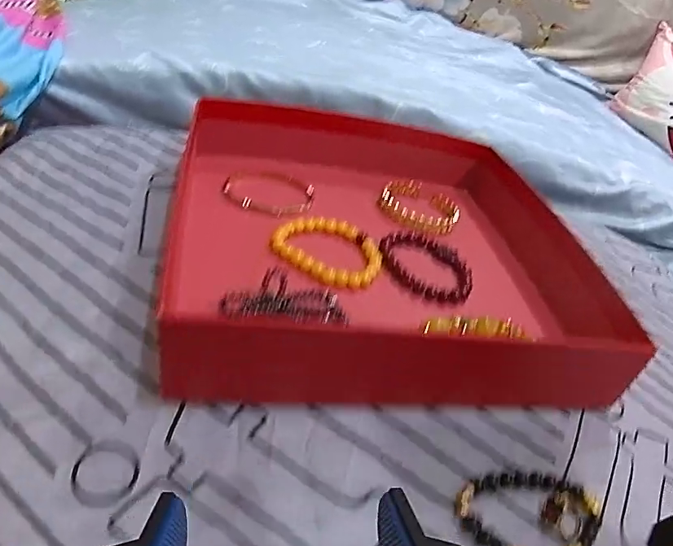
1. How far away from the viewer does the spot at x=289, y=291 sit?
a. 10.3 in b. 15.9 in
a.
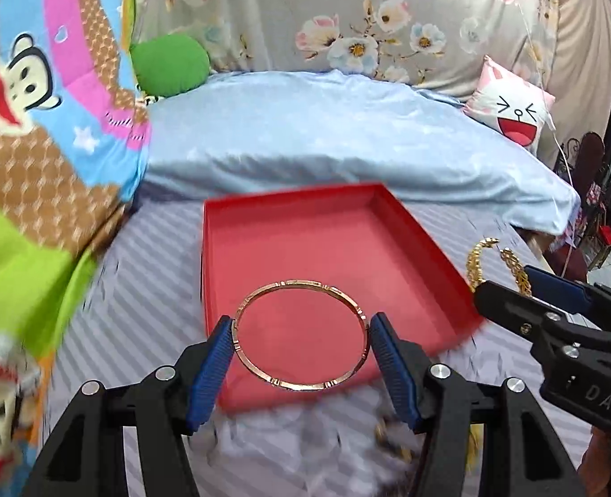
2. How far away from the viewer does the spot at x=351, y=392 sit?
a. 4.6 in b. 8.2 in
b.
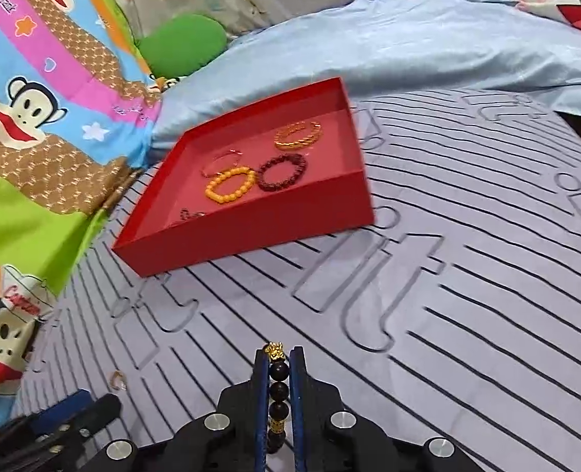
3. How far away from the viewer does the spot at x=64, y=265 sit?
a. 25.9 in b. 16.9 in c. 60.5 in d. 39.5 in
b.
